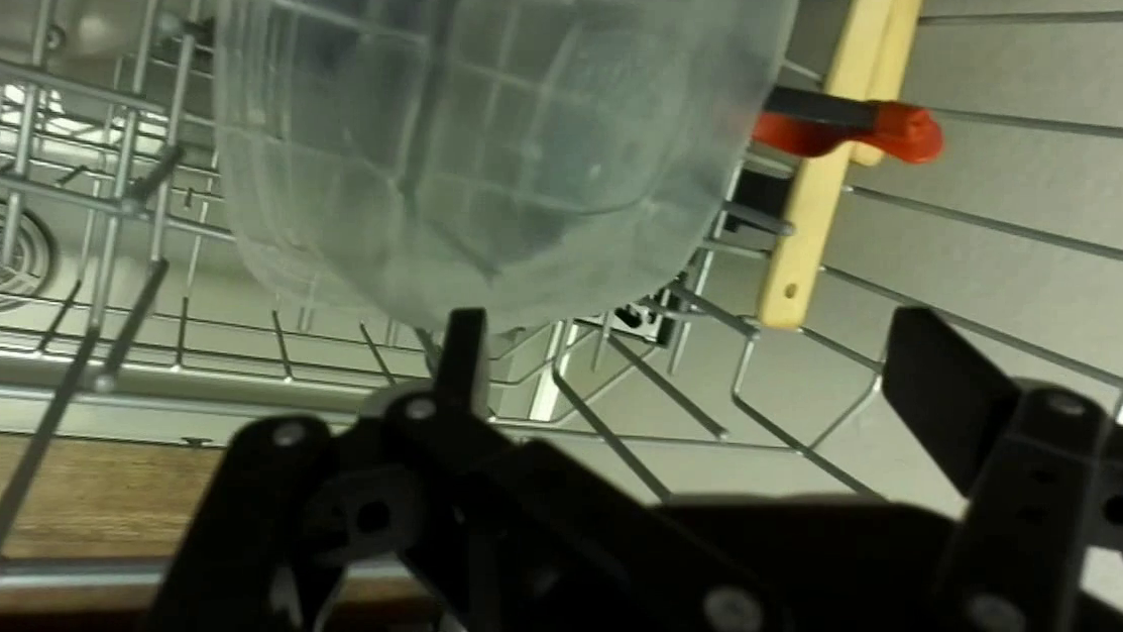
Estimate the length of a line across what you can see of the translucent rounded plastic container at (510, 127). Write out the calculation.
Actual size: about 15.9 cm
Edges: (216, 118), (757, 118)
Size in pixels = 757 - 216 = 541 px
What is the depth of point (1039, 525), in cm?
8.4
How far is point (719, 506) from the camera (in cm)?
9.7
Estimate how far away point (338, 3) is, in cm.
17.7
